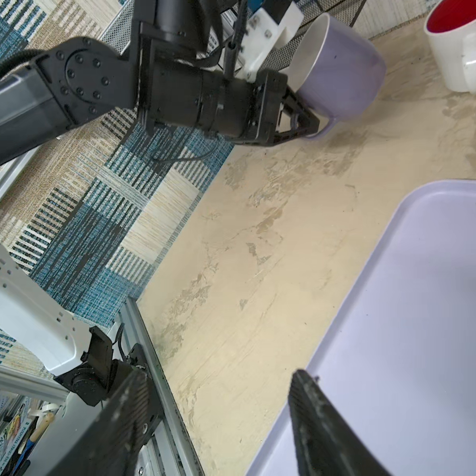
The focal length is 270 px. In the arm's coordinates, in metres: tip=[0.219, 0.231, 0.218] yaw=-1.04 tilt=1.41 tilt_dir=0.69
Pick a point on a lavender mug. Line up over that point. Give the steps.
Lavender mug: pixel (342, 66)
Where the gripper would land: below the picture
Offset right in the picture ≈ 0.133 m
Offset up in the picture ≈ 0.290 m
Picture right, in the arm's axes = (cos(yaw), sin(yaw)) = (cos(-1.04), sin(-1.04)) = (0.506, -0.862)
Picture up, in the arm's axes = (-sin(yaw), cos(yaw)) = (0.862, 0.506)
Move = offset right · picture right + offset up · picture up = 0.133 · (0.506, -0.862) + 0.290 · (0.862, 0.506) = (0.317, 0.032) m
Goal = tip + move = (0.219, 0.231) + (0.317, 0.032) = (0.536, 0.263) m
Distance to move = √(0.317² + 0.032²) = 0.319 m
Lined up to begin with (within 0.02 m)? 0.319 ≥ 0.02, so no
